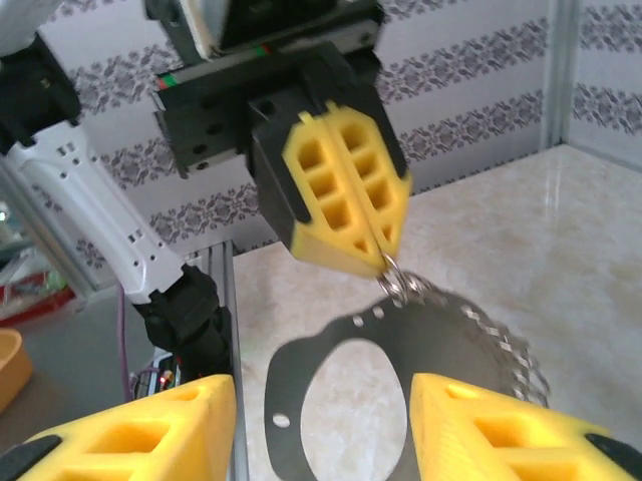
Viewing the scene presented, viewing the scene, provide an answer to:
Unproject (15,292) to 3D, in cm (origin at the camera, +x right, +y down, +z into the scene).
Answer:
(-63.5, 9.8, 81.0)

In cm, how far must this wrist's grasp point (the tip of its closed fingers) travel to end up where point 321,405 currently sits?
38.0

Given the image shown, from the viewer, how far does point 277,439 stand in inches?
16.67

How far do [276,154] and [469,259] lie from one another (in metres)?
0.51

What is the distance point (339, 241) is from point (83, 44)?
2.147ft

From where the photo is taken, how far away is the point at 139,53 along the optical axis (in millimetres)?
613

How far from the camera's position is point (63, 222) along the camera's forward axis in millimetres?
700

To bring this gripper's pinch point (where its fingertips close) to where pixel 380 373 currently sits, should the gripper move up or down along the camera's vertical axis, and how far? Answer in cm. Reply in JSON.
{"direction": "down", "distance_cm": 11.5}

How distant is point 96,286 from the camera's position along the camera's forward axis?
2.539 feet

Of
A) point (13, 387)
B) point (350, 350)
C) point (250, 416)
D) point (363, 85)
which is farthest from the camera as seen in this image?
point (13, 387)

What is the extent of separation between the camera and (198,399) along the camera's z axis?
3.04 inches

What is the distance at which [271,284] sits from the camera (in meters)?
0.66

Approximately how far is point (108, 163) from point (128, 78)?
0.494 ft

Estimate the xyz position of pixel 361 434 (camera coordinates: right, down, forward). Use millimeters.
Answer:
(42, 196, 405)

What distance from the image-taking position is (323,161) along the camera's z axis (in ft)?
0.48

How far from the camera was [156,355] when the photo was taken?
0.58m

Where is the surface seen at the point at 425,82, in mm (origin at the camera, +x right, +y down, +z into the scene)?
(198, -307, 742)

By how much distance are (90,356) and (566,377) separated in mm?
649

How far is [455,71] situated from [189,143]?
2.391 ft

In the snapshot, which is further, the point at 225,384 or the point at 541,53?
the point at 541,53

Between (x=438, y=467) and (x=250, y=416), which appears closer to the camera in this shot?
(x=438, y=467)

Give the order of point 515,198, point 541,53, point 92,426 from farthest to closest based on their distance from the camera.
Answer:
point 541,53 → point 515,198 → point 92,426

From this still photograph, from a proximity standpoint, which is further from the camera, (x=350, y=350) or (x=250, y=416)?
(x=350, y=350)

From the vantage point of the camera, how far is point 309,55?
14.6 centimetres

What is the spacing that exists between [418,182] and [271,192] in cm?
74.4

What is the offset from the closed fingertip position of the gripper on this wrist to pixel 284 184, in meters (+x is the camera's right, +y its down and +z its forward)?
(-0.013, -0.056, 0.045)

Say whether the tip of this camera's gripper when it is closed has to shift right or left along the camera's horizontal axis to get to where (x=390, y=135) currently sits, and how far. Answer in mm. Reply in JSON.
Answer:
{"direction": "right", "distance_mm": 26}
